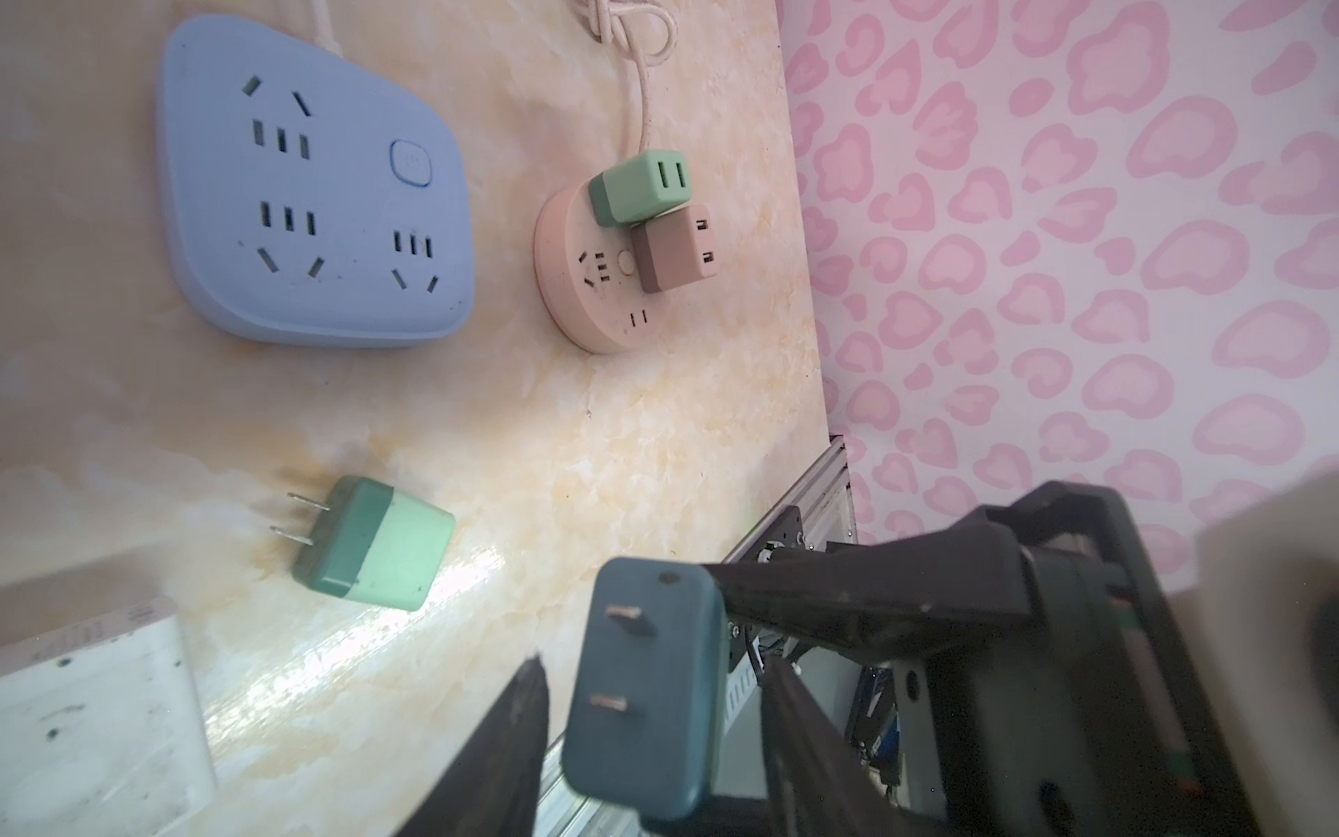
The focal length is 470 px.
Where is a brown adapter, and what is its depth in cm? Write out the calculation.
Location: (676, 239)
Opposite edges: (636, 258), (714, 238)
Apparent size = sqrt((714 - 636)**2 + (258 - 238)**2) = 81 px
True size ~ 5.0 cm
Distance from the camera = focal length * true size / apparent size = 470 * 5.0 / 81 = 29.0 cm
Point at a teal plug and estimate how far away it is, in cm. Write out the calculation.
Location: (644, 722)
Opposite edges: (577, 677), (721, 701)
Apparent size = sqrt((721 - 577)**2 + (701 - 677)**2) = 146 px
True size ~ 2.8 cm
Distance from the camera = focal length * true size / apparent size = 470 * 2.8 / 146 = 9.0 cm
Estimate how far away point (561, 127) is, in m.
0.297
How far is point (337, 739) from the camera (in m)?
0.192
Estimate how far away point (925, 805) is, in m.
0.123
